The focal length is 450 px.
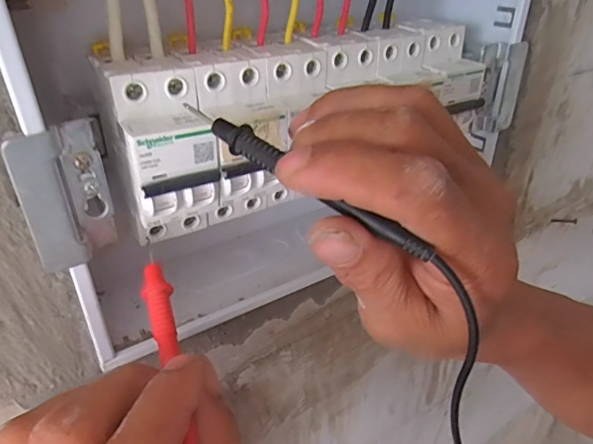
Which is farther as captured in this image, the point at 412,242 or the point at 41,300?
the point at 41,300

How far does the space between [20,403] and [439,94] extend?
0.27 metres

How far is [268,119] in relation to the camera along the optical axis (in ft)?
0.69

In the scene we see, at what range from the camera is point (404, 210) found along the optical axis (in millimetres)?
143

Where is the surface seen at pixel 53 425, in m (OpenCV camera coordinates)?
(-0.074, 0.062, 0.137)

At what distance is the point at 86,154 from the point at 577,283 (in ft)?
2.01

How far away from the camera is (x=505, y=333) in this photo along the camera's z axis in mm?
235

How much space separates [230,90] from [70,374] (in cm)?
15.8

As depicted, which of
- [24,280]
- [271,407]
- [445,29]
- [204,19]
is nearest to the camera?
[24,280]

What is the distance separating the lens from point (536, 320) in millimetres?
260

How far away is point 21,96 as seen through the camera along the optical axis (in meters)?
0.15

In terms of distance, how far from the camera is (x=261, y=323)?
28.1 centimetres

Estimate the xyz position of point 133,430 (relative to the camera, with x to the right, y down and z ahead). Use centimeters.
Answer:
(-5.0, 6.4, 13.8)

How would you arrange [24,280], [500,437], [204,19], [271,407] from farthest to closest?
[500,437] → [271,407] → [204,19] → [24,280]

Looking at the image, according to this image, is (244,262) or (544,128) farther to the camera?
(544,128)

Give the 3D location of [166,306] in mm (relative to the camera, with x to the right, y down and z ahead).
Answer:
(-56, 36, 194)

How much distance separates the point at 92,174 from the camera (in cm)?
18.8

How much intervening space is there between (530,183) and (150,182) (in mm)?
334

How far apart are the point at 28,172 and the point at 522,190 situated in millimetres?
369

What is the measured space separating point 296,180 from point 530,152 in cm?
29.5

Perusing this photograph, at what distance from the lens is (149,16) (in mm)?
198

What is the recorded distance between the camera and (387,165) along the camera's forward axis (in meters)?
0.14

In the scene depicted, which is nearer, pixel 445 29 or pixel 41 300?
pixel 41 300
